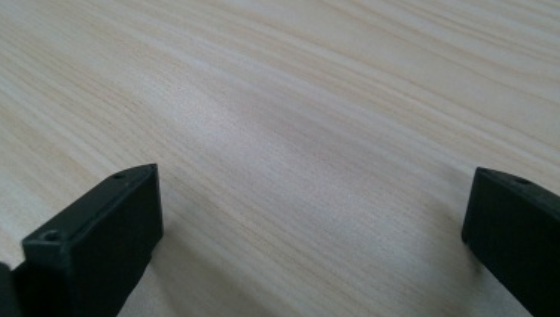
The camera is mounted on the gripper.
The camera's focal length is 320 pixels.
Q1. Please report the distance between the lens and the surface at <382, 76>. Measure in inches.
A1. Roughly 5.0 inches

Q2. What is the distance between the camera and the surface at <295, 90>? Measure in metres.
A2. Roughly 0.124 metres

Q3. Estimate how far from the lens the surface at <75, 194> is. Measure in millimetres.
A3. Roughly 105 millimetres

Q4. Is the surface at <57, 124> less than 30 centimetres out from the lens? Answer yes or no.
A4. Yes

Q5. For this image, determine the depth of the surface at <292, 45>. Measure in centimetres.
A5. Roughly 13.4 centimetres

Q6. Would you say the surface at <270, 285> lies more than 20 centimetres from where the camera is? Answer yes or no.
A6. No

